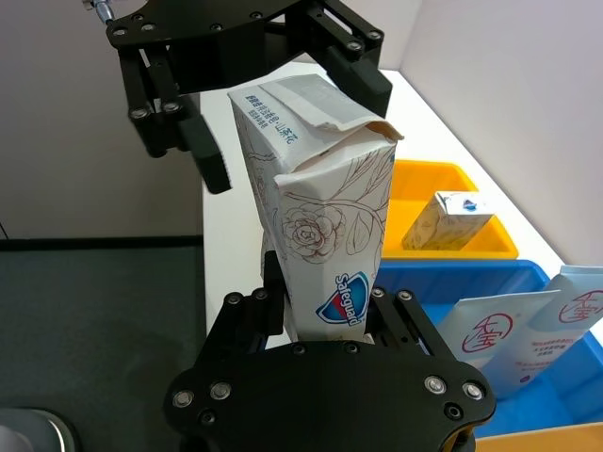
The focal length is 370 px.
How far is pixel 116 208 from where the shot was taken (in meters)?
1.188

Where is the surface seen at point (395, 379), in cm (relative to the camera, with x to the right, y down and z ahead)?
(2.7, 4.6, 10.9)

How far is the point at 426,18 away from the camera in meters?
0.813

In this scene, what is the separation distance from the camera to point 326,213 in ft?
0.333

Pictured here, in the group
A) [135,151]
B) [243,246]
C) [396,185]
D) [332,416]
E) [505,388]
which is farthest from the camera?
[135,151]

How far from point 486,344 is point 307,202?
0.209 m

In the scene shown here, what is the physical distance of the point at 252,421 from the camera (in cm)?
9.8

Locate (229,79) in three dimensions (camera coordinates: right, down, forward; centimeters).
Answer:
(-3.6, -7.0, 17.9)

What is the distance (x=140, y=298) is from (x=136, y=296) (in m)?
0.019

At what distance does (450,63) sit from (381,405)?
79.4cm

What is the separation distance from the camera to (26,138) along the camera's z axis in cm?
97.5

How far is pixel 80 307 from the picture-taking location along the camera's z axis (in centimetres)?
113.8

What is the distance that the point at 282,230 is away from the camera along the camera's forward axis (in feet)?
0.354

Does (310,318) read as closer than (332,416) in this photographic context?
No

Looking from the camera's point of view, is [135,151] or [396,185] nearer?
[396,185]

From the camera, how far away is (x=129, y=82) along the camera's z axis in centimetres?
15.0

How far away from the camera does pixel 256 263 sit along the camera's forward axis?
44.3 cm

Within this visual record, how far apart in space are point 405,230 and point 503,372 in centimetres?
23.1

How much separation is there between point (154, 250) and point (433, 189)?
1059mm

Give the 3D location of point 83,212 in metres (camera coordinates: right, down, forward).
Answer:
(-0.708, -0.038, 1.181)

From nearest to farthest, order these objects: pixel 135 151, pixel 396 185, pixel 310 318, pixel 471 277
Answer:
pixel 310 318, pixel 471 277, pixel 396 185, pixel 135 151

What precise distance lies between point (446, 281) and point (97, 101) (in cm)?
93.6

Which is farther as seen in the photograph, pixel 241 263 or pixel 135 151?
pixel 135 151
